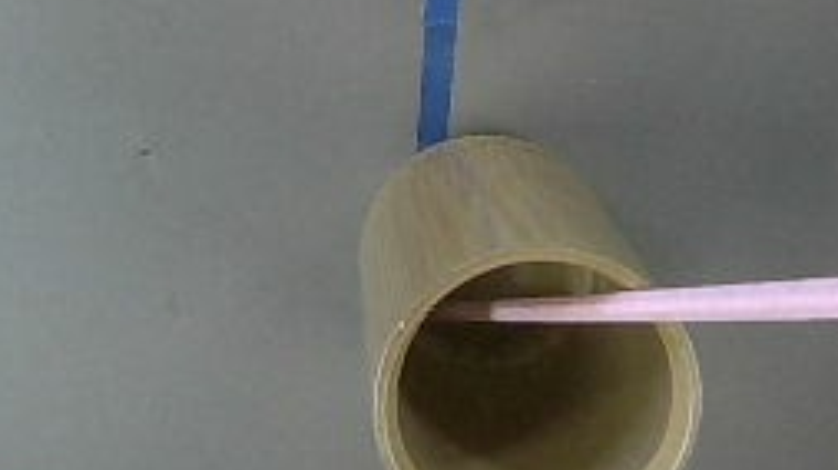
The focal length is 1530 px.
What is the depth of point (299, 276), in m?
0.51
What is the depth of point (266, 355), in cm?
51.0
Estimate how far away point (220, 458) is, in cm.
51.6
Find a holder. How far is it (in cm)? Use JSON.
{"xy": [531, 395], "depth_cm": 46.7}
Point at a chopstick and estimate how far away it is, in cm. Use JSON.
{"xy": [730, 302], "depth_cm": 33.8}
